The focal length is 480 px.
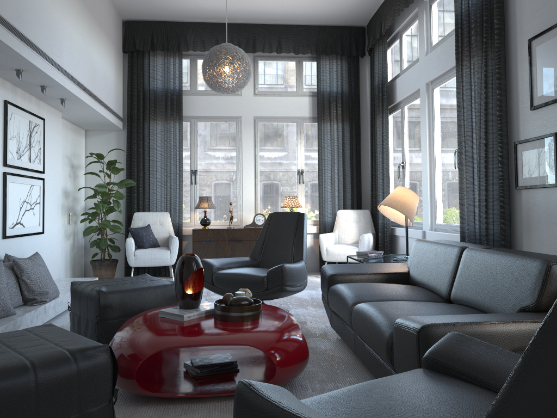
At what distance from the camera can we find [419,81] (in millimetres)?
5004

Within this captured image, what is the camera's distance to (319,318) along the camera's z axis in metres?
3.69

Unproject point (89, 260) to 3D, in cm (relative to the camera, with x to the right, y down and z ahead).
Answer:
(-242, 91, 618)

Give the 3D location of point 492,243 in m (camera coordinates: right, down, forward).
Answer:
(1.52, 0.38, 3.42)

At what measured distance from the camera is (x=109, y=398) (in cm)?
168

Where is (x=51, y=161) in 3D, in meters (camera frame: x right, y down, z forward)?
(-2.25, -0.28, 4.79)

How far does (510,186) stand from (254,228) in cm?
321

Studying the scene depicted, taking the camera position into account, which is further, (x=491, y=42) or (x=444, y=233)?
(x=444, y=233)

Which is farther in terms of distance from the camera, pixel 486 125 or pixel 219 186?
pixel 219 186

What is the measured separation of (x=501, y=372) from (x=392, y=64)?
5203mm

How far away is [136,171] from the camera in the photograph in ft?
20.2

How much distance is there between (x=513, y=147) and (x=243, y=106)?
3.83 meters

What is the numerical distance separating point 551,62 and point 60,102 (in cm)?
410

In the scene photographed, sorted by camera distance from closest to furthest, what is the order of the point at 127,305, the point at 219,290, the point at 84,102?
1. the point at 127,305
2. the point at 219,290
3. the point at 84,102

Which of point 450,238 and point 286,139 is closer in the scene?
point 450,238

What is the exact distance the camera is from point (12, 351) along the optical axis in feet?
5.35

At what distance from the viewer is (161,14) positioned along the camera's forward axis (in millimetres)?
6087

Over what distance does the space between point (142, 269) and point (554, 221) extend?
15.5ft

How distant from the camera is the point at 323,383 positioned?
7.53 feet

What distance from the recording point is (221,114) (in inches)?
253

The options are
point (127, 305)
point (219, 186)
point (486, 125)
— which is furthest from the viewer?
point (219, 186)

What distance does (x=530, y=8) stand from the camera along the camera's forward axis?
3143mm

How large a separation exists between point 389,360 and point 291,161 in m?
4.65
